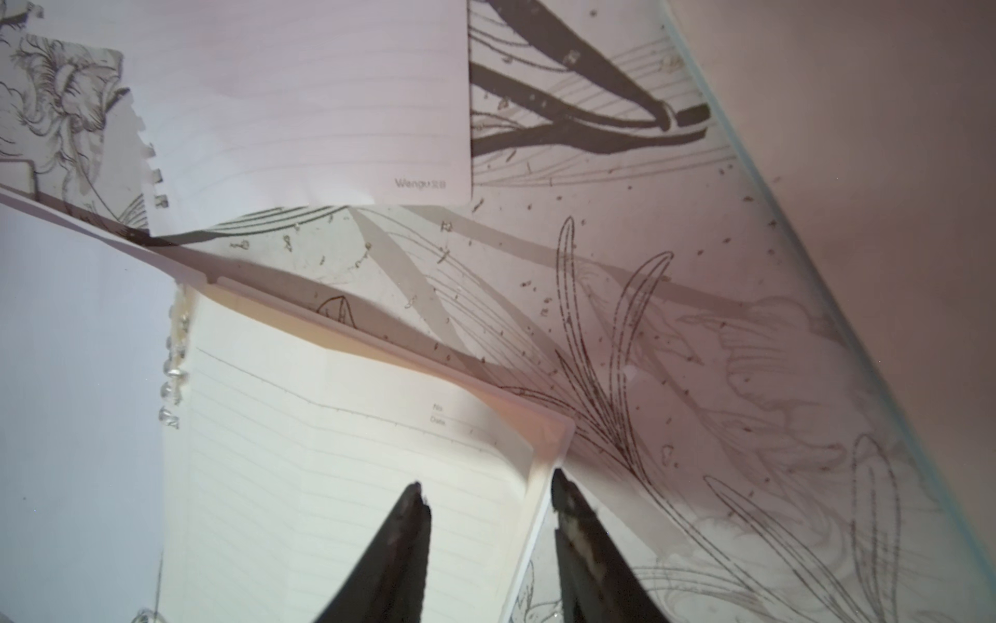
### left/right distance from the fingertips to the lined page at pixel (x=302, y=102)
6.9 centimeters left

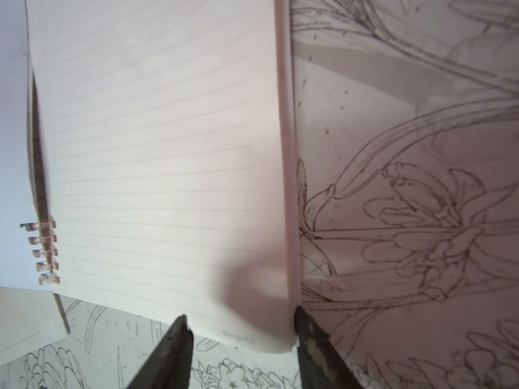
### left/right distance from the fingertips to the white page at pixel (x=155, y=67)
4.2 centimeters left

